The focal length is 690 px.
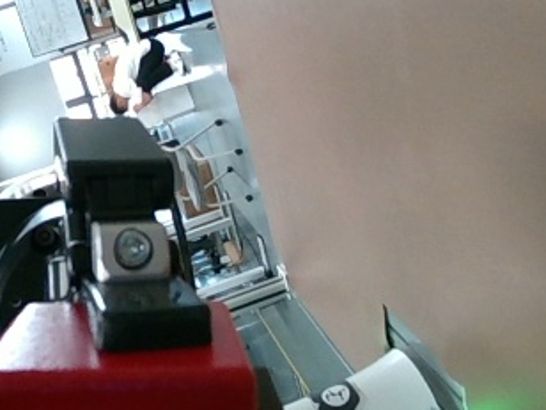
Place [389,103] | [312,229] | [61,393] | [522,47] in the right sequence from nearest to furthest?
[61,393], [522,47], [389,103], [312,229]

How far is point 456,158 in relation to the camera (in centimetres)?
64.8

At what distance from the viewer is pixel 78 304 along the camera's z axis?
157 mm

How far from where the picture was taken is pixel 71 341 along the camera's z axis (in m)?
0.132

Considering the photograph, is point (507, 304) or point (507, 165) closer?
point (507, 165)

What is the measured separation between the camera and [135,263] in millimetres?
143

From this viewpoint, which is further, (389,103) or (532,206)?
(389,103)

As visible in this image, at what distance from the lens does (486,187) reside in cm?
61.7

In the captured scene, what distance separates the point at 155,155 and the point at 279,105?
0.976 metres

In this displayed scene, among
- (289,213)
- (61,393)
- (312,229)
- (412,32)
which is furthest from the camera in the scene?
(289,213)

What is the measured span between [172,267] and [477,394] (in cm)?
70.3

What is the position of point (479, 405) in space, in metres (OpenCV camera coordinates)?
(0.219, 0.215, 0.795)

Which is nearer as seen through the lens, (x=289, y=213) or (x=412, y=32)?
(x=412, y=32)

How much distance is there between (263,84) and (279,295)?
577 millimetres

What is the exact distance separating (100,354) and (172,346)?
0.046ft

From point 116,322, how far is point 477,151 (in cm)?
52.7

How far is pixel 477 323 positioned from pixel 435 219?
0.110 meters

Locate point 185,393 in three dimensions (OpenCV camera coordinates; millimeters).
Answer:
(-15, 32, 120)

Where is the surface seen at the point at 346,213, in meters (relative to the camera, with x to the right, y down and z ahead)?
(0.100, 0.011, 0.998)

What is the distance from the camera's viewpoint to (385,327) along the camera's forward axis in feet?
3.317

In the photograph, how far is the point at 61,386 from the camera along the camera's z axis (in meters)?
0.117

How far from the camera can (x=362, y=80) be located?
779 millimetres

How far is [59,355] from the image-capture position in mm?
124
